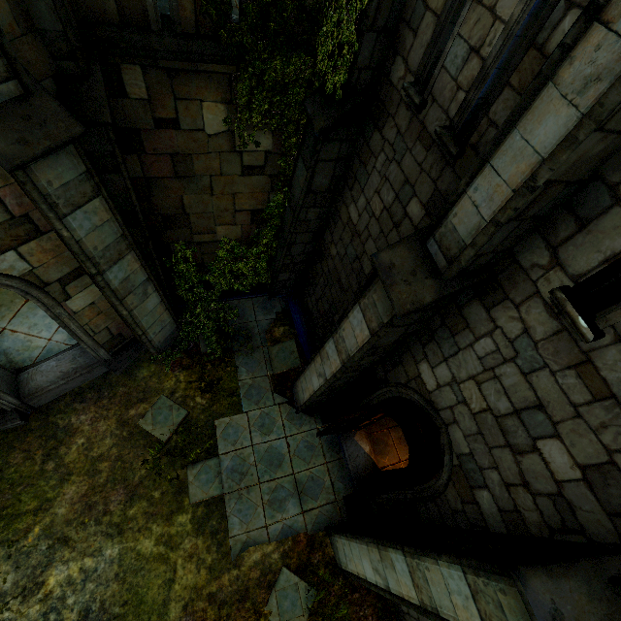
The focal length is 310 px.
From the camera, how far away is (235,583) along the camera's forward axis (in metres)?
5.98

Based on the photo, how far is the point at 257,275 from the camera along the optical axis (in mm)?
8664

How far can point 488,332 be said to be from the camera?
3.43 metres

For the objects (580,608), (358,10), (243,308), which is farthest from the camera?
(243,308)

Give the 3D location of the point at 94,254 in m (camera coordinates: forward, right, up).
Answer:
(5.05, -3.51, 0.91)

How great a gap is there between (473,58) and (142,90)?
4.63 metres

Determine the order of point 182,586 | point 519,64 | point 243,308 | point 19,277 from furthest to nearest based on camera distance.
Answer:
point 243,308 > point 182,586 > point 19,277 > point 519,64

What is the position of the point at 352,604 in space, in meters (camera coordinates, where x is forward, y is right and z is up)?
(5.95, 0.81, -5.63)

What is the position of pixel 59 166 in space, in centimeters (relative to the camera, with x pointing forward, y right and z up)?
(405, -327, 188)

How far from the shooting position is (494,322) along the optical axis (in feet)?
11.0

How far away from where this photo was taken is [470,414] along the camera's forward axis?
378 centimetres

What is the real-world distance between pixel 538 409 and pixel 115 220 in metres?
6.31

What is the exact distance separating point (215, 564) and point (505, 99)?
28.2 feet

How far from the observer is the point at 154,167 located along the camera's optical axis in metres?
5.77

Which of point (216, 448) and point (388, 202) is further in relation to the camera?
point (216, 448)

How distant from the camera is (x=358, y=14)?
4.03 meters

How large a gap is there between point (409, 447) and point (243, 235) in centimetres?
588

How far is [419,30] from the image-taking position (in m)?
3.78

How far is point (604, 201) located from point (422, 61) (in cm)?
280

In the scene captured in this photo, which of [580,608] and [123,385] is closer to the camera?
[580,608]

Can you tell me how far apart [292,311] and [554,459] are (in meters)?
6.98

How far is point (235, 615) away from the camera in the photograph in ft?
18.7

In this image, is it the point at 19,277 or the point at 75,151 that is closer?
the point at 75,151
